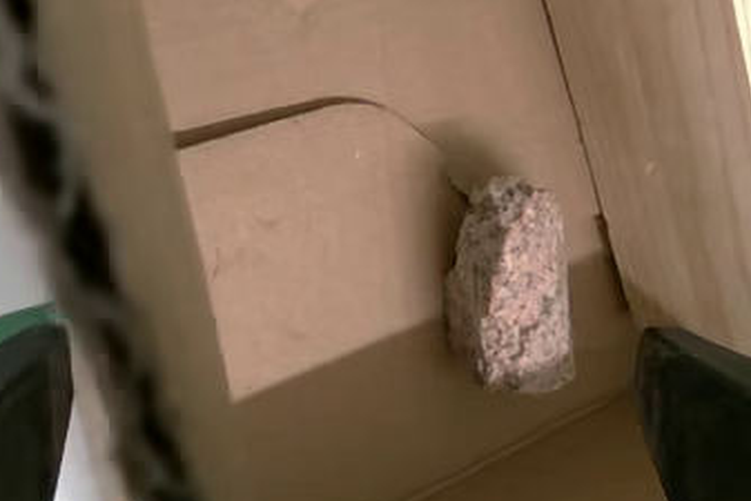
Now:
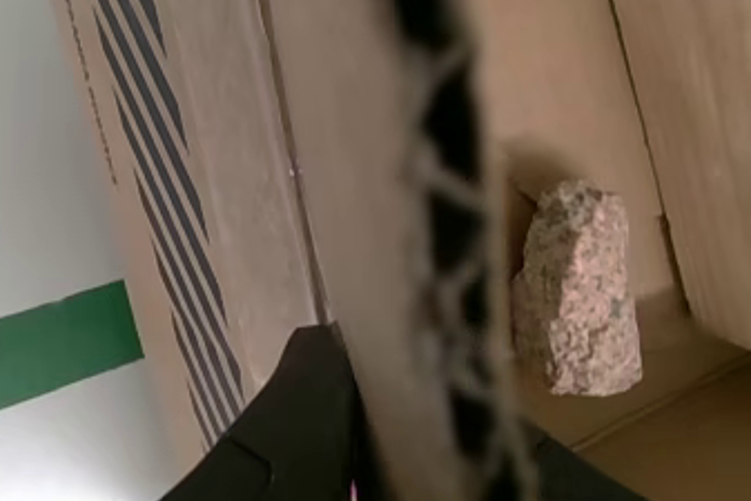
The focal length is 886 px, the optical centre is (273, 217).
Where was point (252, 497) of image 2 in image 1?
on the gripper
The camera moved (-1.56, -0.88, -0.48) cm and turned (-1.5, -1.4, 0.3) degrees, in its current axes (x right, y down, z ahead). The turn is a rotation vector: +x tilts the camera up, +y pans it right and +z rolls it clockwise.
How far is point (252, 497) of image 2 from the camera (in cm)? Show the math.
Match in image 1: it moves with the camera, so can't triangulate
Estimated depth ≈ 6.3 cm
